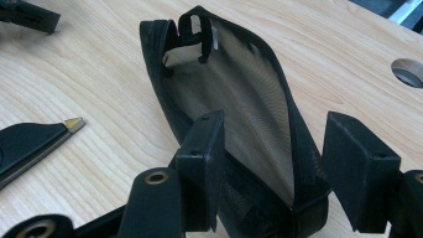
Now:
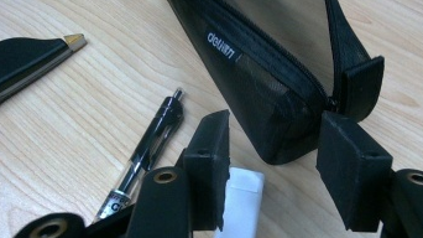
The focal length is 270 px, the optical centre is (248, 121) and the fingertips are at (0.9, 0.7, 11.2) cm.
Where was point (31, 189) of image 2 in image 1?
out of view
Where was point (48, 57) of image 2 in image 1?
[50, 142]
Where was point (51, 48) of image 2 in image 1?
[53, 134]
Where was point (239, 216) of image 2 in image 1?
out of view
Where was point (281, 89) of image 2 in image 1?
[248, 205]
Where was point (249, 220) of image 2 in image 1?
out of view
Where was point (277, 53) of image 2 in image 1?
[245, 176]
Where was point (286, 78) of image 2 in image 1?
[252, 196]
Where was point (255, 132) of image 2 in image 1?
[231, 225]
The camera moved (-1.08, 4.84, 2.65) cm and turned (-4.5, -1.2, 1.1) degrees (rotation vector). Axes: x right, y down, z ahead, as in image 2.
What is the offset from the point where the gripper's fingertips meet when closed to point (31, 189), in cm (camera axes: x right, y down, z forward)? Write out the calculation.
Match in image 1: out of view, so can't triangulate
Depth by eye ≈ 15.1 cm
Right of the camera ≈ -12.3 cm
Down from the camera ≈ 3.8 cm
From the fingertips = (right, down, depth) − fingertips = (-12.3, 3.8, 15.1) − (0.9, 0.7, 11.2) = (-13.2, 3.1, 3.9) cm
Between the fingers? no
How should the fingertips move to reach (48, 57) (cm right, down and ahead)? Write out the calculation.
Match in image 1: (50, 142)
Lens distortion: small
Without the rotation = (50, 142) rotated by (4.5, 1.2, -1.1) degrees = (59, 124)
Shift in y = 124 − 57 = 67 px
Pixels from centre = 124 − 121 = 3 px
Depth = (focal length × move down − pixels from centre × move ahead) / shift = (270 × 4.84 − 3 × 2.65) / 67 = (1306.8 − 7.95) / 67 = 1298.85 / 67 = 19.4 cm
Right of the camera = (x − centre x) × depth / focal length = (48 − 248) × 19.4 / 270 = -14.4 cm
Down from the camera = (y − centre y) × depth / focal length = (57 − 121) × 19.4 / 270 = -4.6 cm
From the fingertips = (right, down, depth) − fingertips = (-14.4, -4.6, 19.4) − (0.9, 0.7, 11.2) = (-15.3, -5.3, 8.2) cm
Between the fingers? no
